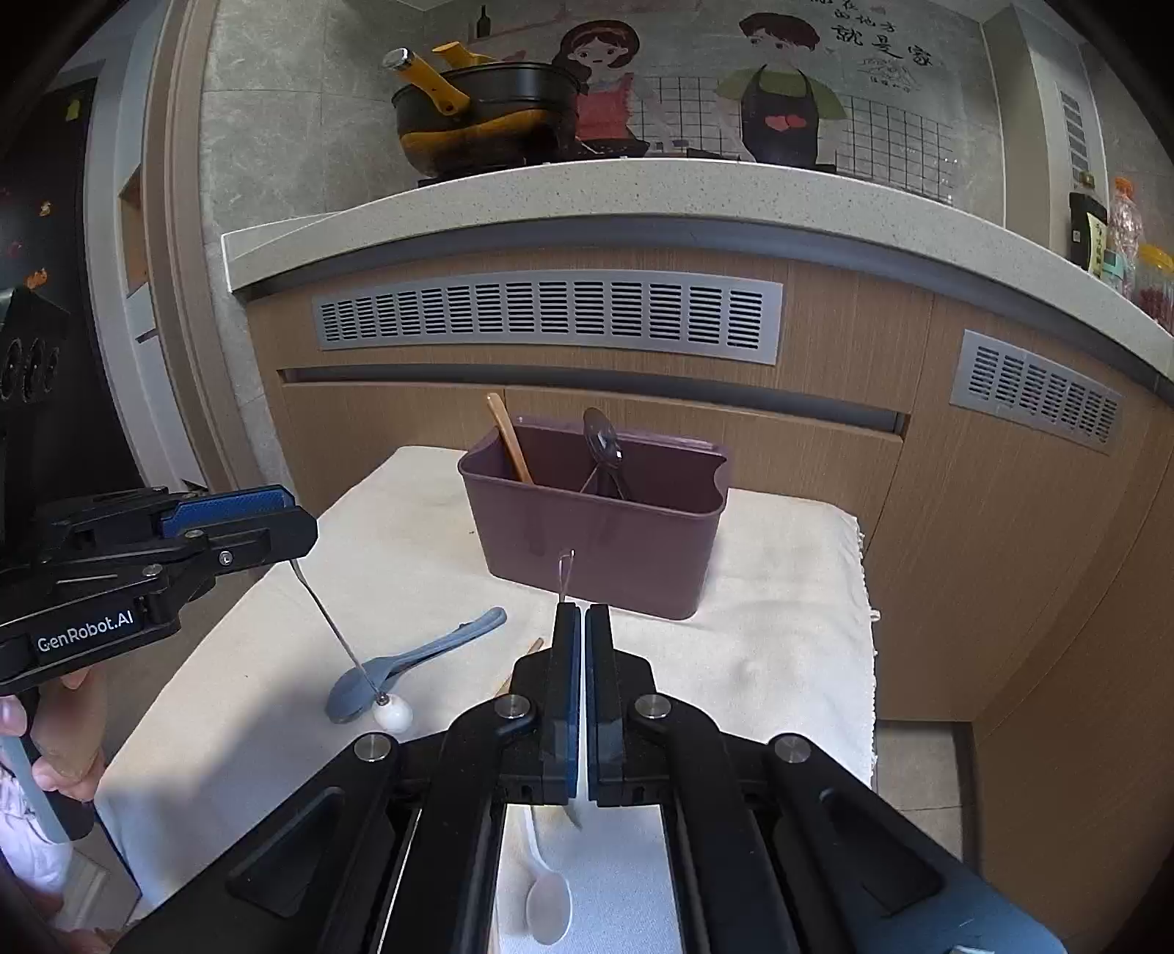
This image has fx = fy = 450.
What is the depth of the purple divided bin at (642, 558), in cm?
31.1
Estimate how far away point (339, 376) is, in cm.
58.4
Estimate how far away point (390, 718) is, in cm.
26.1
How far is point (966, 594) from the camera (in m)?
0.428
